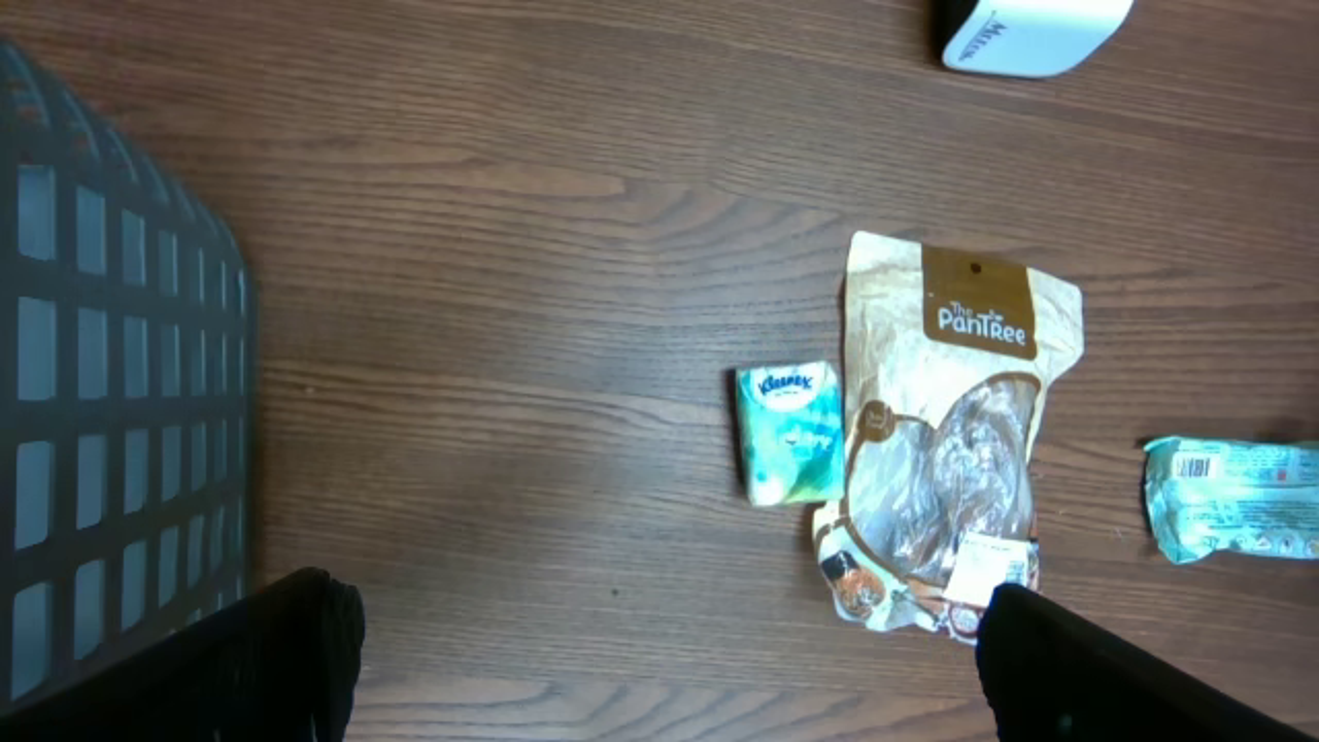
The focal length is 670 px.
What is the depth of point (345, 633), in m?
0.099
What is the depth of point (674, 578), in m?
0.381
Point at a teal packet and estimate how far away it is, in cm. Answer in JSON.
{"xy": [1229, 491], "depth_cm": 40.1}
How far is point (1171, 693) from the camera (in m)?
0.064
